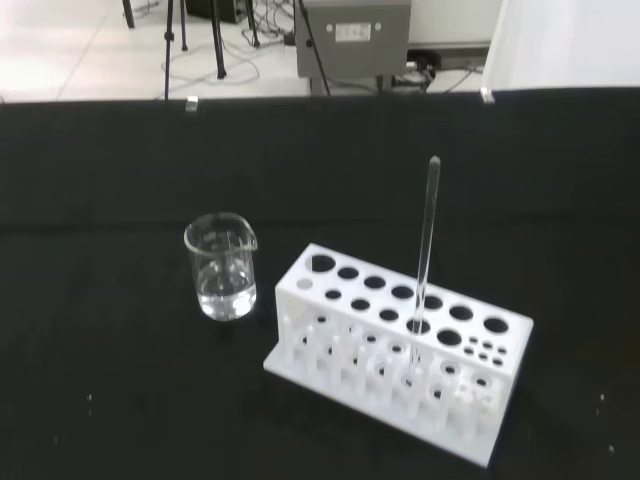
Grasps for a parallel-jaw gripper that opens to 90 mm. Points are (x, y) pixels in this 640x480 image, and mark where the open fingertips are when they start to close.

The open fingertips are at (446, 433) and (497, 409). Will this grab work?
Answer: No

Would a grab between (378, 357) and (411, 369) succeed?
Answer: No

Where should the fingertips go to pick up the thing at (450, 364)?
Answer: [[408, 208], [427, 174]]

